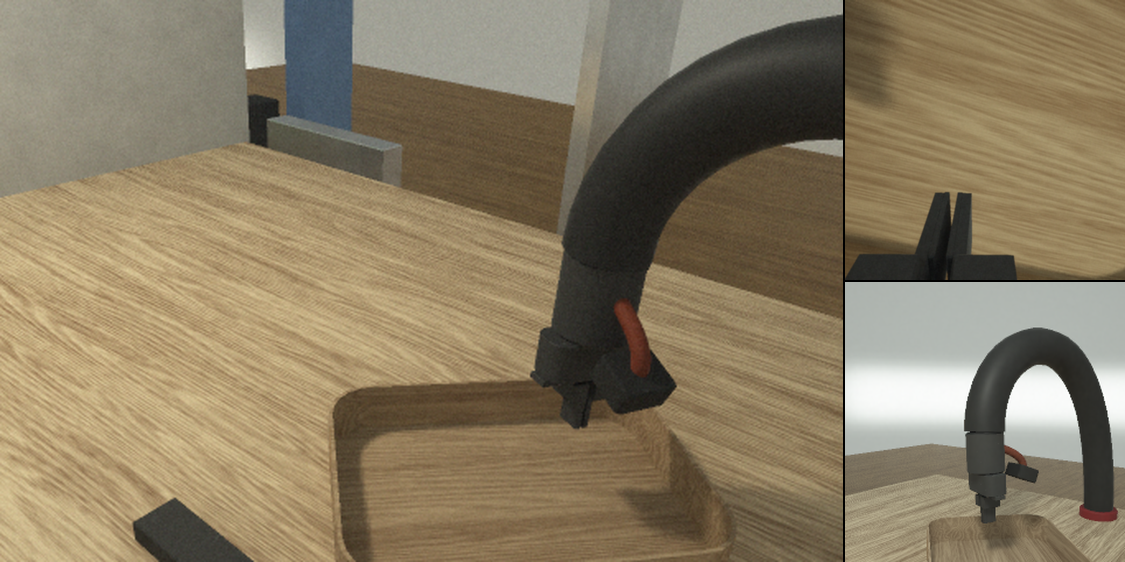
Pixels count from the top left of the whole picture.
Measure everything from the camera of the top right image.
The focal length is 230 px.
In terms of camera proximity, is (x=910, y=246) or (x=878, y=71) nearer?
(x=878, y=71)

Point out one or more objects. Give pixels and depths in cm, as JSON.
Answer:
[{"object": "bin", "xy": [990, 130], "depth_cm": 14.7}]

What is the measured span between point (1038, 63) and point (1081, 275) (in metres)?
0.18

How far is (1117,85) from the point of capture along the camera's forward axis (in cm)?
14.2

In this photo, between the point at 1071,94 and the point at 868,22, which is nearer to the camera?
the point at 868,22

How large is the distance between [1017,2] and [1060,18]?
0.083 feet

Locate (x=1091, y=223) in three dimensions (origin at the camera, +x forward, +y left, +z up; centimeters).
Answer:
(18.0, -8.5, -6.6)

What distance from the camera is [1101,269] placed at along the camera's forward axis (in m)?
0.20

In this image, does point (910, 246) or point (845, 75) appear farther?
point (910, 246)

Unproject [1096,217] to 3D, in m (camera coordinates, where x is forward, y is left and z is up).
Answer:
(0.178, -0.088, -0.061)

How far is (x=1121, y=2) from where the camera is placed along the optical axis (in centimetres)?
12.5

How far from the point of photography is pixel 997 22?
0.12 metres

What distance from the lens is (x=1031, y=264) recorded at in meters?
0.19

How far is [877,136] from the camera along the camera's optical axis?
14.4 centimetres

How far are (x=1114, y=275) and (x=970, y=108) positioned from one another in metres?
0.20

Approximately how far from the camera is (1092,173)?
0.535 feet

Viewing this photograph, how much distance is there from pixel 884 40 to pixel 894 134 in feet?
0.18

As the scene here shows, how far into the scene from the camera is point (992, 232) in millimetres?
177
